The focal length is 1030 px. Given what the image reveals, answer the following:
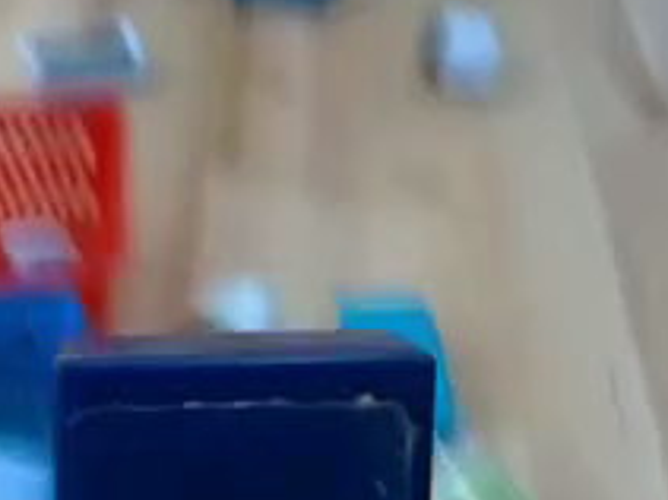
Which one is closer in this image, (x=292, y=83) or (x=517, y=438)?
(x=517, y=438)

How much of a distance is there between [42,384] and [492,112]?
296 millimetres

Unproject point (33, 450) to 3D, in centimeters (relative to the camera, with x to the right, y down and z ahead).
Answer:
(-10.2, 6.8, 33.5)

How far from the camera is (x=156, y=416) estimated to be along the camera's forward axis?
0.287 feet

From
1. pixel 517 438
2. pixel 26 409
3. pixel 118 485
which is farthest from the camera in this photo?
pixel 517 438

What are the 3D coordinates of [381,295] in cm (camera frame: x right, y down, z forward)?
(1.8, 1.9, 43.3)

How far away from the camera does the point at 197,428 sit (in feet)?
0.29

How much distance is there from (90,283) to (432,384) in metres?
0.27

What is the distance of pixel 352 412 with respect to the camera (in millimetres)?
90

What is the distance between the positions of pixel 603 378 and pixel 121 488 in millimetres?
347

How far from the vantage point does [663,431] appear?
15.44 inches

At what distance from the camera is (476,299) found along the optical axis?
44.2 cm

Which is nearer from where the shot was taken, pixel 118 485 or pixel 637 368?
pixel 118 485

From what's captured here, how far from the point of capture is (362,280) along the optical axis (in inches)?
17.49

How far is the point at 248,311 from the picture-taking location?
37.9 cm

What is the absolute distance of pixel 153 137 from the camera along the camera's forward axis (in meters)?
0.51

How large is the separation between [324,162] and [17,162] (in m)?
0.15

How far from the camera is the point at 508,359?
1.360 ft

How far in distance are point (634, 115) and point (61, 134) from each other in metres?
0.29

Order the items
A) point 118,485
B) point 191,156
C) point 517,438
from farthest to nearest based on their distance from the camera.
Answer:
point 191,156 → point 517,438 → point 118,485

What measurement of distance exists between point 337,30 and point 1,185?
0.796 ft

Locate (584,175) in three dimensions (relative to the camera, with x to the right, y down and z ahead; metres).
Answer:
(0.113, -0.033, 0.516)
